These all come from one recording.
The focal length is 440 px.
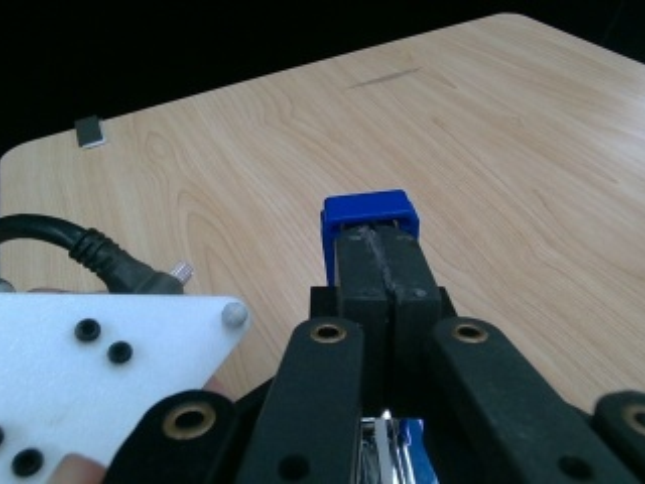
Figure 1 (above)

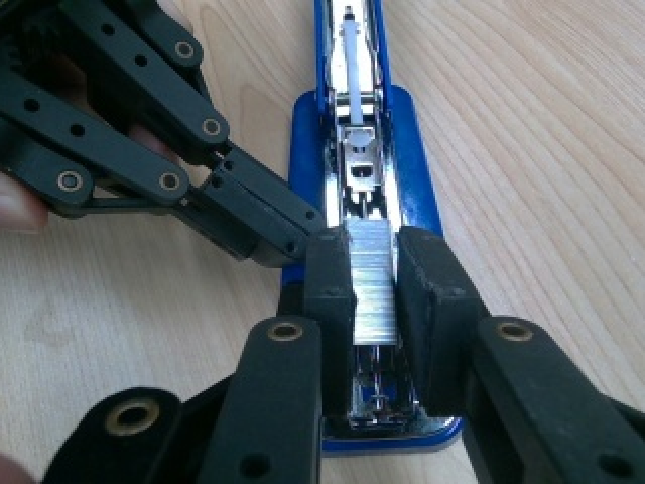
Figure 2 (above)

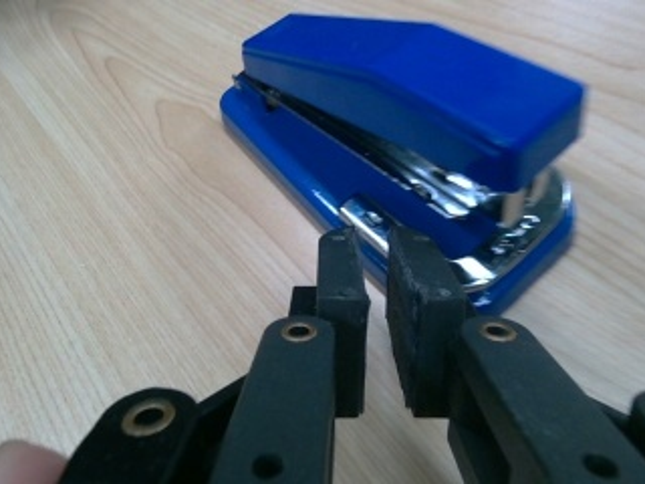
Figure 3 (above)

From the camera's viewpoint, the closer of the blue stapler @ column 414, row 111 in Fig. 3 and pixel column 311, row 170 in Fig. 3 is the blue stapler @ column 414, row 111 in Fig. 3.
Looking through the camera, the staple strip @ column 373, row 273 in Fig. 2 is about 9.4 centimeters away.
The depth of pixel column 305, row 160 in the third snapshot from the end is 35.3 centimeters.
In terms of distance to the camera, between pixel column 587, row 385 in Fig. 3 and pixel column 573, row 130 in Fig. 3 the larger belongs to pixel column 587, row 385 in Fig. 3.
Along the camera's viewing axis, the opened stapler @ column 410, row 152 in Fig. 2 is 16.1 centimeters out.
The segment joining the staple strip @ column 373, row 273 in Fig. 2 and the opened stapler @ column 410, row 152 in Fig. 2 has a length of 8.0 centimeters.
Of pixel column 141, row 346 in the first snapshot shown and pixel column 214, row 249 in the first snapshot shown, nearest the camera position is pixel column 141, row 346 in the first snapshot shown.
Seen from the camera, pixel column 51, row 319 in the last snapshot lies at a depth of 14.8 centimeters.
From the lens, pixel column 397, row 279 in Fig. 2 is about 9.2 centimeters away.
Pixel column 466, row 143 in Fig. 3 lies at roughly 8.2 centimeters from the camera.
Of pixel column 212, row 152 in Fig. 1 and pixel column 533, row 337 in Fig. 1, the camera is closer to pixel column 533, row 337 in Fig. 1.
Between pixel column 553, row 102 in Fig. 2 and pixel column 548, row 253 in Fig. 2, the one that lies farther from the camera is pixel column 553, row 102 in Fig. 2.
